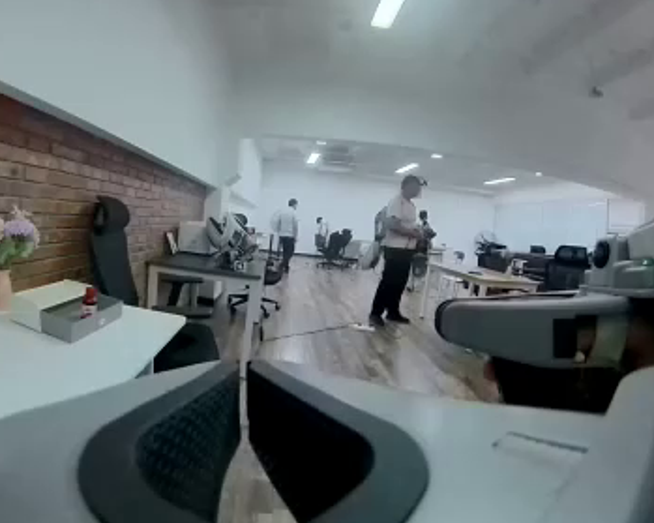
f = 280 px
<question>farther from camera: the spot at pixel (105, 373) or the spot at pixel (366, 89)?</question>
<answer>That's the spot at pixel (366, 89).</answer>
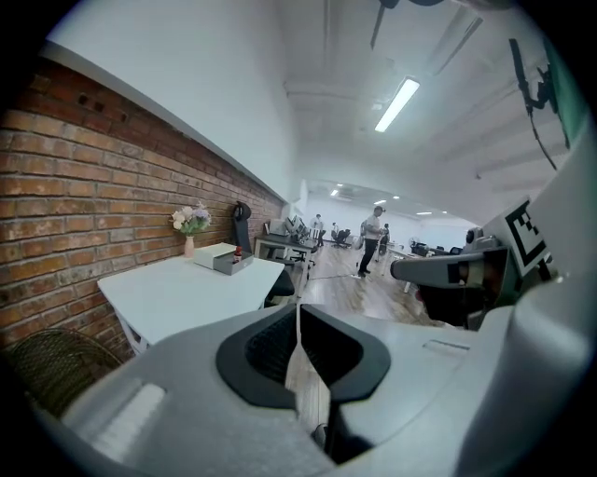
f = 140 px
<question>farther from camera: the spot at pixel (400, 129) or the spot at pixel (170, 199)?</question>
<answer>That's the spot at pixel (400, 129).</answer>
